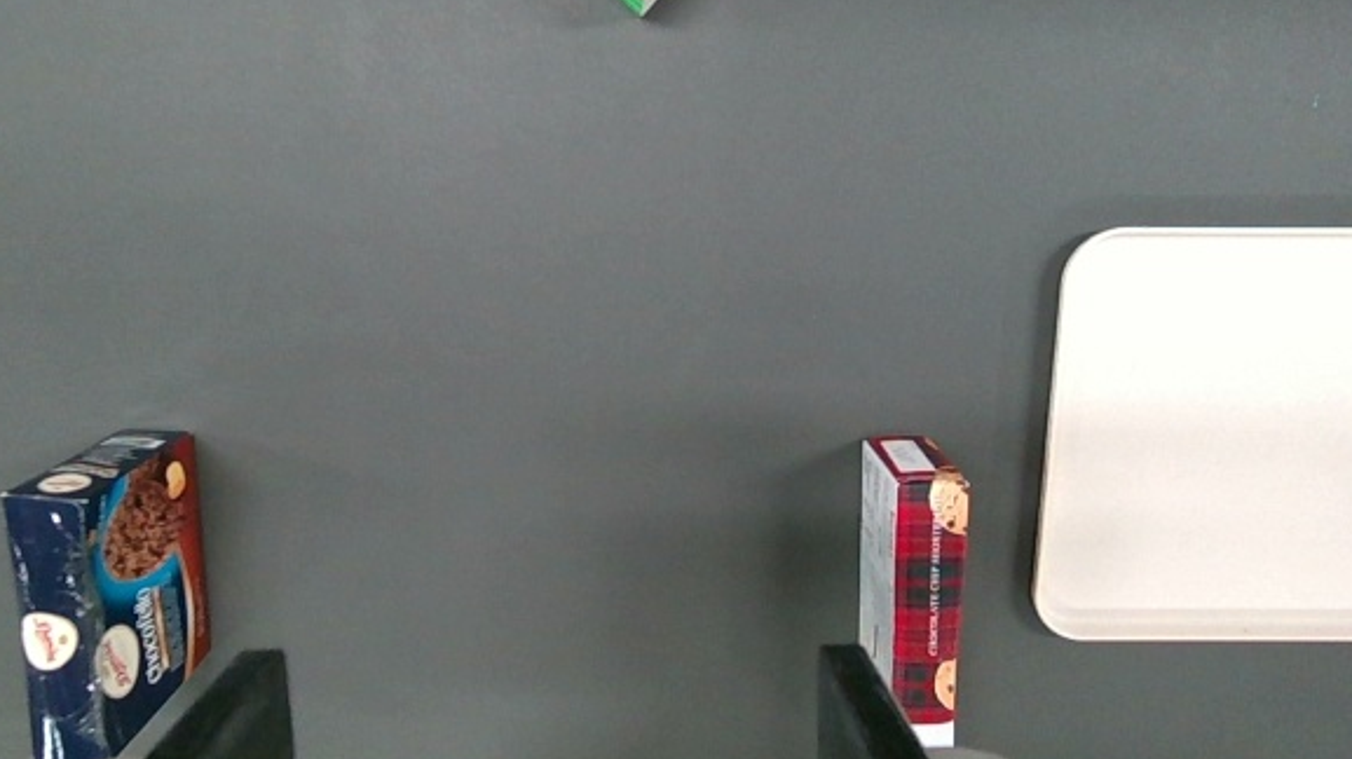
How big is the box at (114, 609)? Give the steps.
Real span ~ 16.7 cm
Opposite edges: (94, 445), (130, 736)
Span in pixels = sqrt((130 - 94)**2 + (736 - 445)**2) = 293 px
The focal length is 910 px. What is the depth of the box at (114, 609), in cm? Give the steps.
Depth = focal length * real span / span in pixels = 910 * 16.7 / 293 = 51.9 cm
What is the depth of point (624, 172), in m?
0.546
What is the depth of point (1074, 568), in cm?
58.9
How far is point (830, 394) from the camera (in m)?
0.570
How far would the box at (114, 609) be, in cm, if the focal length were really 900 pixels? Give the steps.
Depth = focal length * real span / span in pixels = 900 * 16.7 / 293 = 51.3 cm
